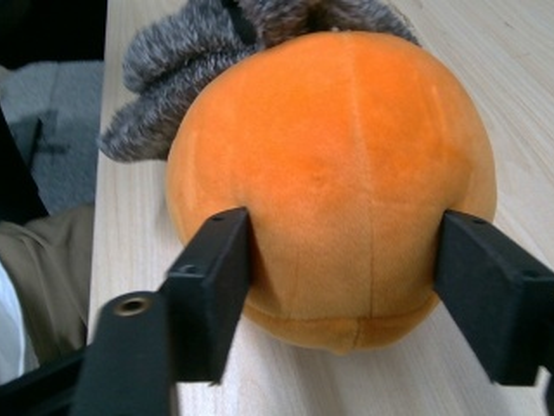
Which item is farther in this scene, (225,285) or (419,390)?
(419,390)

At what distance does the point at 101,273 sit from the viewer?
0.205m

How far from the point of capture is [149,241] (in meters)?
0.214

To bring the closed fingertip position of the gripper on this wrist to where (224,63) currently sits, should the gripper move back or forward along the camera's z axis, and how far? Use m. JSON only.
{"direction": "forward", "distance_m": 0.040}

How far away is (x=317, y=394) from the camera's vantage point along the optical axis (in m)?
0.159

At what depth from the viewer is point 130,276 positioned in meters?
0.201

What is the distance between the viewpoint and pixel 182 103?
0.531ft

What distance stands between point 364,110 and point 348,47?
0.020m

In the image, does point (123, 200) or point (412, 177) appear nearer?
point (412, 177)

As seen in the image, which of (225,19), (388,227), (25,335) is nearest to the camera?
(388,227)

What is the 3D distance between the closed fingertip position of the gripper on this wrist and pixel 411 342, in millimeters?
89

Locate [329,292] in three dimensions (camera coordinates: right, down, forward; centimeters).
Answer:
(1.3, 2.1, 9.2)

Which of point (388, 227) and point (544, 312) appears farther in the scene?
point (388, 227)

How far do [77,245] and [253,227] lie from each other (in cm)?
27.7

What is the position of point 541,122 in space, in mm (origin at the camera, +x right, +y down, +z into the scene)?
(179, -58, 241)

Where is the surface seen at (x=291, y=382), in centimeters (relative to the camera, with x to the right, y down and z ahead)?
(0.7, 7.6, 16.3)

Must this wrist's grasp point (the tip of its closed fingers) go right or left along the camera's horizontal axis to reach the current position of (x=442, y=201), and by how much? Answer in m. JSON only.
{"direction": "right", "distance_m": 0.024}

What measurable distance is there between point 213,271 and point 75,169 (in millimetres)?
1274

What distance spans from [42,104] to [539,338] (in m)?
1.627

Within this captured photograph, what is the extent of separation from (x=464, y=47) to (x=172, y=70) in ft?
0.829

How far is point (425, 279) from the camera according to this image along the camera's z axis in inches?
3.75

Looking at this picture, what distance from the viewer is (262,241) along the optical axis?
94 mm

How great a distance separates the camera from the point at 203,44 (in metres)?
0.151

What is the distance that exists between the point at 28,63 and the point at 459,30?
136.6 cm

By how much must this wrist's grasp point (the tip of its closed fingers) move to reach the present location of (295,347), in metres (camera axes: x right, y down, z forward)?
(-0.009, 0.057, 0.060)

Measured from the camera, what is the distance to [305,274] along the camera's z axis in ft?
0.301

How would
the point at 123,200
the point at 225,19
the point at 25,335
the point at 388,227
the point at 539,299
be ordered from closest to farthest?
1. the point at 539,299
2. the point at 388,227
3. the point at 225,19
4. the point at 123,200
5. the point at 25,335
